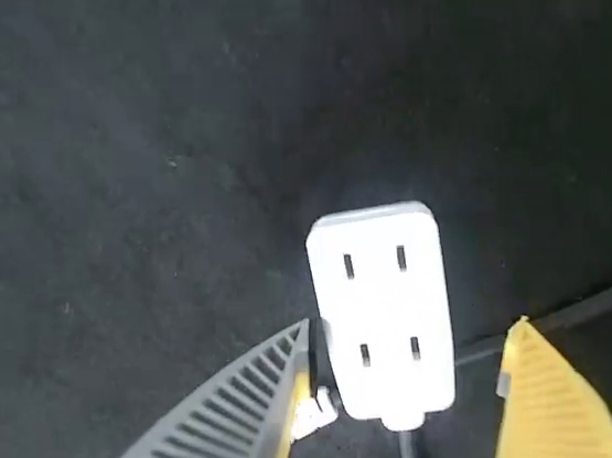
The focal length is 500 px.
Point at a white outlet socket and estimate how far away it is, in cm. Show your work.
Pixel: (380, 314)
Endpoints: (367, 209), (406, 431)
Apparent size = √((406 − 367)² + (431 − 209)²) = 225 px
Physical size ≈ 5.7 cm
Depth = focal length × physical size ÷ apparent size = 500 × 5.7 ÷ 225 = 12.7 cm
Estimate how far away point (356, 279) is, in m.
0.113
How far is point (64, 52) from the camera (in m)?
0.123
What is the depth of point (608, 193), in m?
0.123
